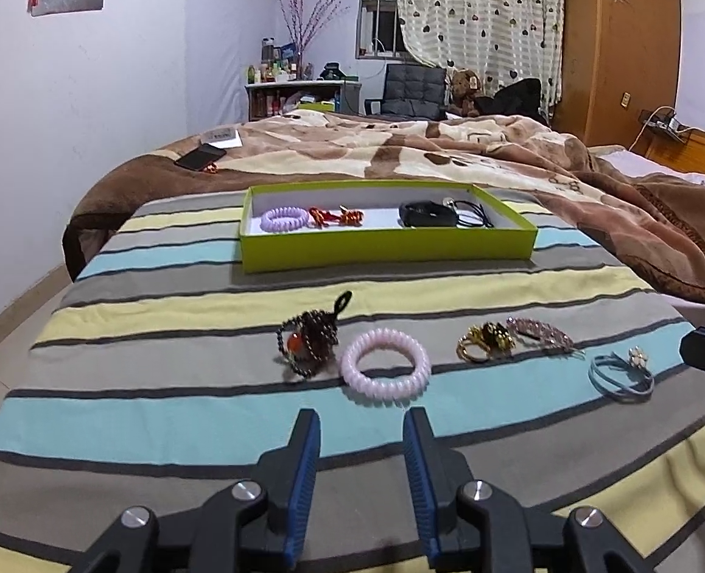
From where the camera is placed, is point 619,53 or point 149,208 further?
point 619,53

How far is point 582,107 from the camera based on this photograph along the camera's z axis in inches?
66.72

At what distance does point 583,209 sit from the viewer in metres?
0.76

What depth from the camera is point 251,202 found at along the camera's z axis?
0.41 metres

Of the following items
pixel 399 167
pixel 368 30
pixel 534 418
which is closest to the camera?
pixel 534 418

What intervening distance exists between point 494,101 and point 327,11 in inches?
57.82

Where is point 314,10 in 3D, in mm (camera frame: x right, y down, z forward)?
(-308, -2200, 2369)

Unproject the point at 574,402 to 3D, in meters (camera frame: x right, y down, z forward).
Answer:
(0.133, 0.067, 0.187)

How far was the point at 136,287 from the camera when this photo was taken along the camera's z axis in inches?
11.04

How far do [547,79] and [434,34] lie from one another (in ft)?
2.81

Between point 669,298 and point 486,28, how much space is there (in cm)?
249.7

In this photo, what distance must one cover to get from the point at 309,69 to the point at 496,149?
2.08 metres

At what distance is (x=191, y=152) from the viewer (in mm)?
896

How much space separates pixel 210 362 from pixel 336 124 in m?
1.55

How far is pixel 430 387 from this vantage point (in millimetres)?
199

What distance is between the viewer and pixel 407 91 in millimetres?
2423

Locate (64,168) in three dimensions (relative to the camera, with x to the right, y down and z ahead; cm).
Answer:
(-118.8, -52.4, 115.8)

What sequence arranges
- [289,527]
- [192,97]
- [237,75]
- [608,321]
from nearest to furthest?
[289,527] → [608,321] → [192,97] → [237,75]

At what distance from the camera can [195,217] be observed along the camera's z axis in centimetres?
42.4

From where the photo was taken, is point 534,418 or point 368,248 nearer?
point 534,418

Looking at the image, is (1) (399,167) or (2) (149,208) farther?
(1) (399,167)

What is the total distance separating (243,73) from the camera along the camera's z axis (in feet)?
7.58

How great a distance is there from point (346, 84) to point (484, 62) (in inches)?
40.01
